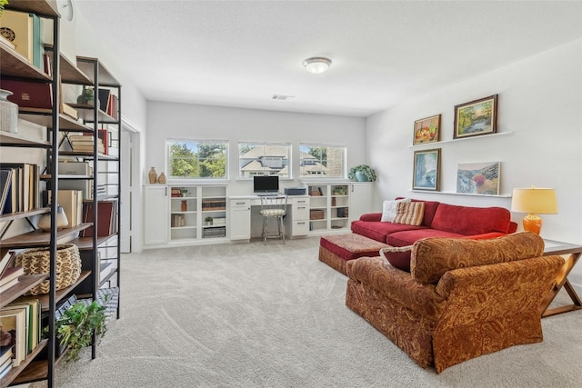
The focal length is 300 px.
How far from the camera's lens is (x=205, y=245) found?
5266mm

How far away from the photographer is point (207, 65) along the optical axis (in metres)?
3.69

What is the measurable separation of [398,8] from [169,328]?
10.4 ft

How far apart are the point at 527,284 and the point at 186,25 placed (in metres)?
3.35

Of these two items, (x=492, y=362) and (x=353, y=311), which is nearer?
(x=492, y=362)

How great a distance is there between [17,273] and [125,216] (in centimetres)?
361

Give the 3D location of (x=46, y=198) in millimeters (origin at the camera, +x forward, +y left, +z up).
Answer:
(1876, 1532, -29)

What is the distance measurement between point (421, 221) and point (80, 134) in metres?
4.31

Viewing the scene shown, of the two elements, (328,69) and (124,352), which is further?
(328,69)

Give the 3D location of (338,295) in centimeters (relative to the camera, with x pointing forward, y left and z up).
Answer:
(301, -48, -102)

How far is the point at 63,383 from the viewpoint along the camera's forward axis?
171 cm

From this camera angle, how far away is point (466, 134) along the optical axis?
4211 millimetres

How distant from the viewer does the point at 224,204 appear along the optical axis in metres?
5.57

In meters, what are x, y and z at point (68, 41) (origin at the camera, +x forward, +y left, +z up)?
(2.05, 1.53, 1.05)

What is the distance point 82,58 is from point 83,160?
78 centimetres

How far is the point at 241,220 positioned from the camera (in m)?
5.32

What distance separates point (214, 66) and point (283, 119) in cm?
248

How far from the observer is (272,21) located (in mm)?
2660

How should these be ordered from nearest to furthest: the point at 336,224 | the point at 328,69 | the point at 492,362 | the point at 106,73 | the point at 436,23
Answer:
the point at 492,362
the point at 106,73
the point at 436,23
the point at 328,69
the point at 336,224

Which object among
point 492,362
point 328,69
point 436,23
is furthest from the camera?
point 328,69

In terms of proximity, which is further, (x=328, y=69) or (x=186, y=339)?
(x=328, y=69)

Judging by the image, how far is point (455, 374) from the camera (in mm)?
1790

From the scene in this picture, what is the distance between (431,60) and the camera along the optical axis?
3.53m
